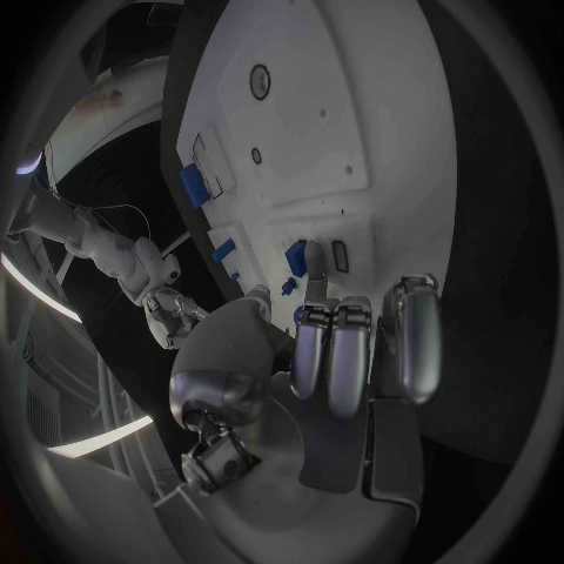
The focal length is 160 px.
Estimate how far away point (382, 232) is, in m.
0.094
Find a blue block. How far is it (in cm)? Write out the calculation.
Location: (190, 176)
Endpoints: (185, 166), (203, 204)
Span in pixels = sqrt((203 - 185)^2 + (204 - 166)^2) = 42 px
Real span: about 6.1 cm
Distance = focal length * real span / span in pixels = 160 * 6.1 / 42 = 23.2 cm
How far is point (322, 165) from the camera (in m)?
0.090
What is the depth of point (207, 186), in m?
0.206
